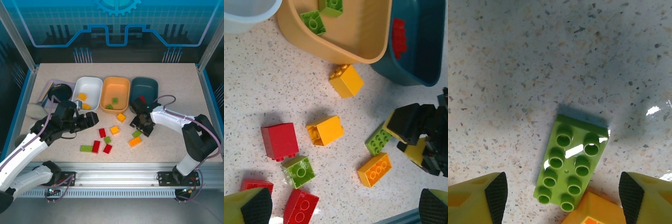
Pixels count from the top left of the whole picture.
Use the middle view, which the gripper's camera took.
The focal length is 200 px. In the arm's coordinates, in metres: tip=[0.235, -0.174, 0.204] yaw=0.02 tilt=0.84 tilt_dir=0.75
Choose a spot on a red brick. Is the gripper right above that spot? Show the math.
Red brick: pixel (301, 209)
Spot straight below the gripper: (244, 158)
Error right in the picture ≈ 0.065 m
Error up in the picture ≈ -0.069 m
Picture right, in the arm's axes = (cos(yaw), sin(yaw)) = (cos(0.02), sin(0.02)) = (1.000, 0.020)
Picture up, in the arm's axes = (-sin(yaw), cos(yaw)) = (-0.020, 1.000)
Move = error right × picture right + error up × picture up = 0.065 × (1.000, 0.020) + (-0.069) × (-0.020, 1.000) = (0.066, -0.068) m
New position = tip + move = (0.235, -0.174) + (0.066, -0.068) = (0.301, -0.242) m
Length of the move = √(0.066² + (-0.068)²) = 0.095 m
Lined up (within 0.02 m)? 0.095 ≥ 0.02, so no
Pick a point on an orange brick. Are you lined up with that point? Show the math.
Orange brick: pixel (375, 169)
Spot straight below the gripper: (244, 158)
Error right in the picture ≈ 0.204 m
Error up in the picture ≈ -0.032 m
Picture right, in the arm's axes = (cos(yaw), sin(yaw)) = (cos(0.02), sin(0.02)) = (1.000, 0.020)
Picture up, in the arm's axes = (-sin(yaw), cos(yaw)) = (-0.020, 1.000)
Move = error right × picture right + error up × picture up = 0.204 × (1.000, 0.020) + (-0.032) × (-0.020, 1.000) = (0.205, -0.028) m
New position = tip + move = (0.235, -0.174) + (0.205, -0.028) = (0.440, -0.202) m
Length of the move = √(0.205² + (-0.028)²) = 0.207 m
Lined up (within 0.02 m)? 0.207 ≥ 0.02, so no
